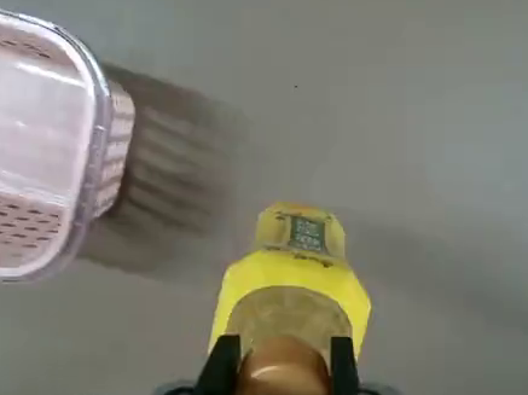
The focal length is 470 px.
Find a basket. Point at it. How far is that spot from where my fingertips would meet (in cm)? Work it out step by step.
Where the fingertips would meet: pixel (286, 360), depth ≈ 15.6 cm
Basket: pixel (28, 128), depth ≈ 50.3 cm
Ahead = object depth − fingertip depth = 50.3 − 15.6 = 34.7 cm
Right of the fingertips ≈ -29.7 cm
Down from the fingertips ≈ -13.7 cm
Distance = √(ahead² + right² + down²) = √(34.7² + (-29.7)² + (-13.7)²) = 47.7 cm
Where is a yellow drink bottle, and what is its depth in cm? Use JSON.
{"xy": [291, 295], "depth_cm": 17.2}
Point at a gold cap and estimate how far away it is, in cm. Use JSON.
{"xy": [283, 382], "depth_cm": 13.4}
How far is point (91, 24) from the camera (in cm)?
49.7
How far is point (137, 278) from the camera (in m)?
0.54
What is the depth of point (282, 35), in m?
0.51
